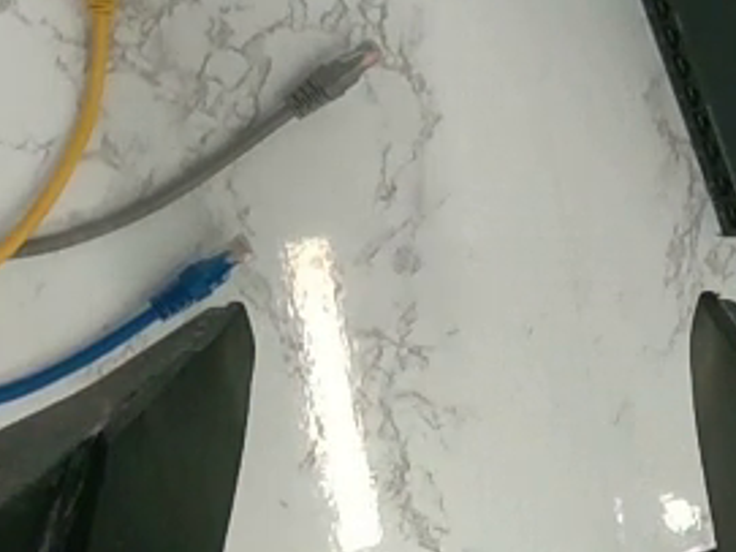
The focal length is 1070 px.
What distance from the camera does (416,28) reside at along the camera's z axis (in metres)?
0.456

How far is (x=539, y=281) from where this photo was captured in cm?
48.0

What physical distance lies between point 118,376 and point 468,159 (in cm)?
35.9

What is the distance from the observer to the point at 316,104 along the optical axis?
16.96 inches

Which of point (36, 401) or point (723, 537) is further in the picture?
point (36, 401)

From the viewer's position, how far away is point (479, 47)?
1.529 feet

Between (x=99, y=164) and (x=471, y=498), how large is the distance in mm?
211

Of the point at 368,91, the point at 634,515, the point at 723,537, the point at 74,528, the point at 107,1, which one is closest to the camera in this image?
the point at 74,528

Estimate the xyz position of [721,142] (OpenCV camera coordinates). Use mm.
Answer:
(165, -62, 481)

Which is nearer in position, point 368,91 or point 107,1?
point 107,1

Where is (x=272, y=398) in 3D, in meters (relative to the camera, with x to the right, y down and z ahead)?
(-0.037, 0.049, 0.442)

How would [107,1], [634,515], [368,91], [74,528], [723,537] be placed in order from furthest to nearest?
[634,515], [368,91], [107,1], [723,537], [74,528]

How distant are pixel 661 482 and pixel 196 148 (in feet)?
0.874

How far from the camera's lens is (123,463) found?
0.335 feet

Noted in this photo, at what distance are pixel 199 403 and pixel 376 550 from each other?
0.347 metres

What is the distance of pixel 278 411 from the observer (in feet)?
1.455

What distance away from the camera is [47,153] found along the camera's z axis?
411mm

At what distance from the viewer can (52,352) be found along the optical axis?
41.5 cm

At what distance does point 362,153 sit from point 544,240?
94 millimetres

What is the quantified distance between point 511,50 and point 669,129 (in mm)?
91

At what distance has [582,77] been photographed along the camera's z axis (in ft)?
1.585

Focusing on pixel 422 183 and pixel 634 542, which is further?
pixel 634 542

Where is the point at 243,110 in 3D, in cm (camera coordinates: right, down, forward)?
(-5.0, -6.7, 43.4)
